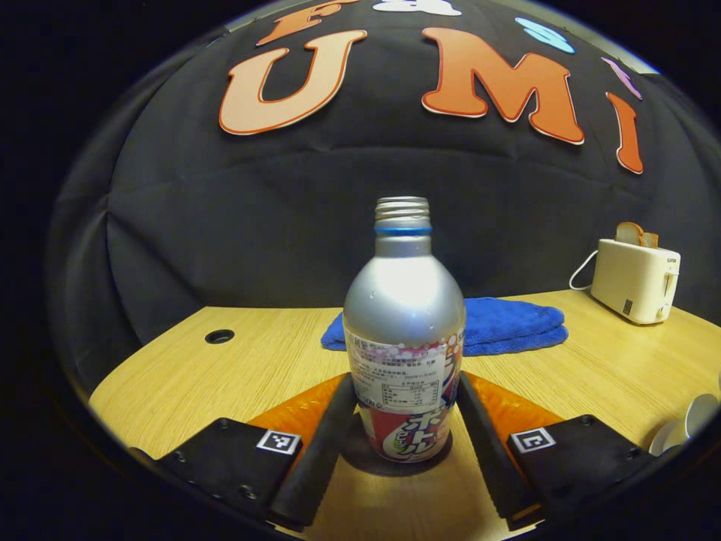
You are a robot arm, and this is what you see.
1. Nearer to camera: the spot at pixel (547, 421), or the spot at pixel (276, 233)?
The spot at pixel (547, 421)
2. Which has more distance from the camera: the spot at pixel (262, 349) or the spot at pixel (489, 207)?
The spot at pixel (489, 207)
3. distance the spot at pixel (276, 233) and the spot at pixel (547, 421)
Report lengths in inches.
About 16.8 in
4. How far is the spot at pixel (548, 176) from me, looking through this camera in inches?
About 12.4 in
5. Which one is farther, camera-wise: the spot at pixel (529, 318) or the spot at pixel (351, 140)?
The spot at pixel (351, 140)
